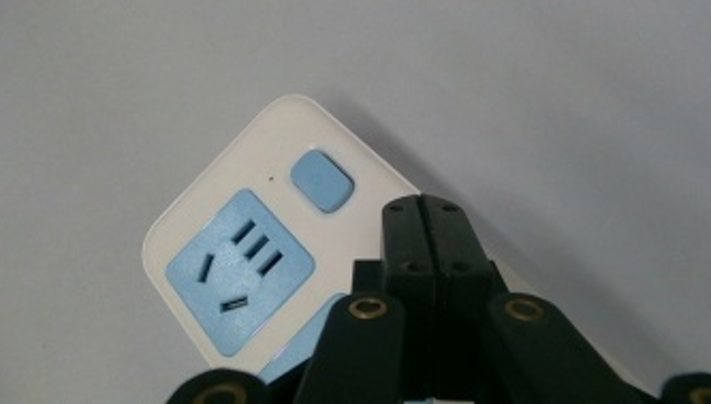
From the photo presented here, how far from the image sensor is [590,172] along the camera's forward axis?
0.13m

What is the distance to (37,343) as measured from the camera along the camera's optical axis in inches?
6.98

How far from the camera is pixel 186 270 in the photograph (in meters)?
0.13

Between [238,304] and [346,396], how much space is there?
0.08 m

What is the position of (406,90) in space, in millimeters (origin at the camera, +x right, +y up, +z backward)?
(18, 38, -159)

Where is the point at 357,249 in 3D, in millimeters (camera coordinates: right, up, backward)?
(1, -12, -117)

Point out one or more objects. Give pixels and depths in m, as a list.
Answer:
- blue switch button (321, 180): 0.125 m

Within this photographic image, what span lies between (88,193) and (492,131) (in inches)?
6.26

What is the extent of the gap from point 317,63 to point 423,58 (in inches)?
1.59

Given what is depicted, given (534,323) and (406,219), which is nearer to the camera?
(534,323)

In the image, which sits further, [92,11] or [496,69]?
[92,11]

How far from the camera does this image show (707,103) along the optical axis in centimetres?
12.8

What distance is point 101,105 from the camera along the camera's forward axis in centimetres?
20.3

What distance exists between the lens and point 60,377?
0.557ft

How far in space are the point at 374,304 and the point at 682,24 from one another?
0.14 meters

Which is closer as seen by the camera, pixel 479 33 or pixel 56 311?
pixel 479 33

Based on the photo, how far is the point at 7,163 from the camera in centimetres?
21.1

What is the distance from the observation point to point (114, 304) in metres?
0.17
